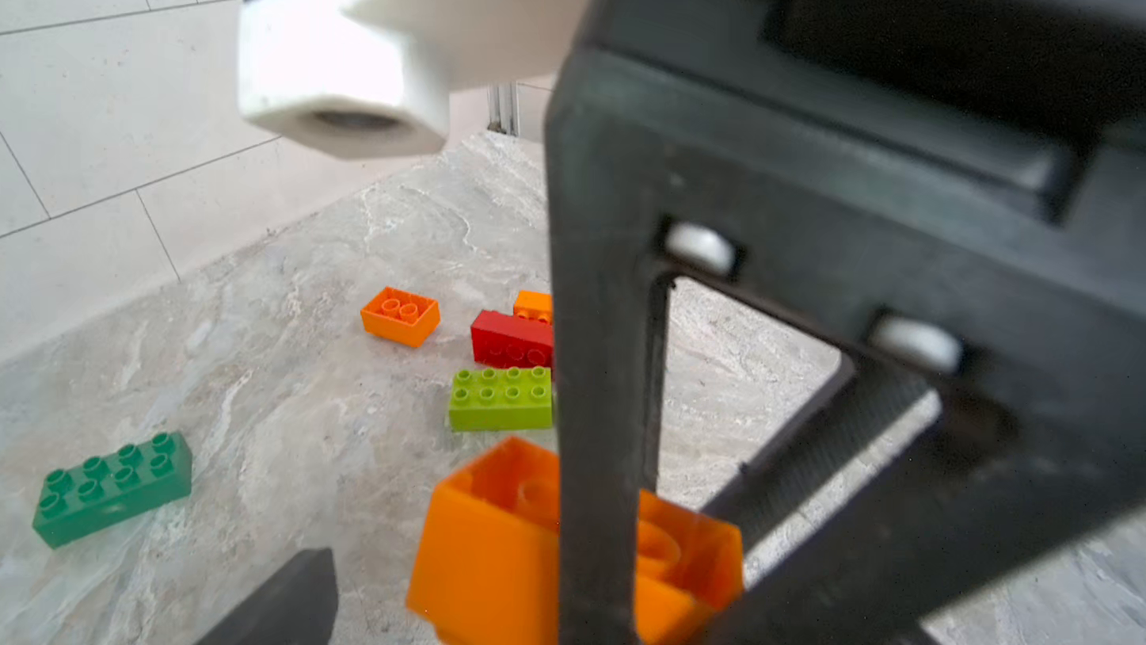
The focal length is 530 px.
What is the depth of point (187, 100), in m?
0.464
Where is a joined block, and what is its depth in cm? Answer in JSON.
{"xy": [121, 485], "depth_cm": 27.6}
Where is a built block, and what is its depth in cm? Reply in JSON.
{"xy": [401, 316], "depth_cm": 38.2}
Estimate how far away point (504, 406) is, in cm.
31.6
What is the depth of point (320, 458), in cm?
31.2
